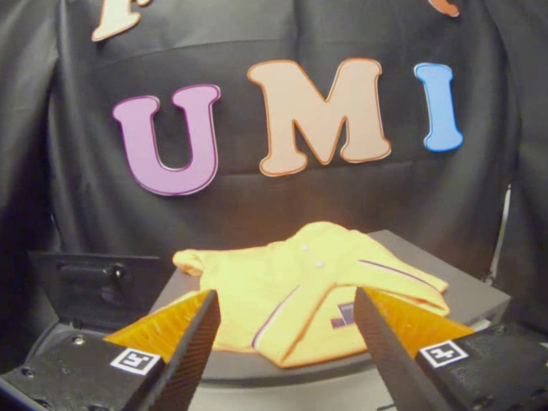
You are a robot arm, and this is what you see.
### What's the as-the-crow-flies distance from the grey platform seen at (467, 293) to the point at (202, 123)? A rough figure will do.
Approx. 0.64 m

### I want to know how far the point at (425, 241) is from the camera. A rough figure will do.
Approx. 0.75 m

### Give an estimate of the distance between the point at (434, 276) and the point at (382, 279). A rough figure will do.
Approx. 0.09 m

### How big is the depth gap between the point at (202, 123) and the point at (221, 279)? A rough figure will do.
Approx. 0.30 m

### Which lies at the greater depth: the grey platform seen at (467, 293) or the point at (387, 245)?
The point at (387, 245)

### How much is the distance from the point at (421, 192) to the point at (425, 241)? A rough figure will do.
Approx. 0.18 m

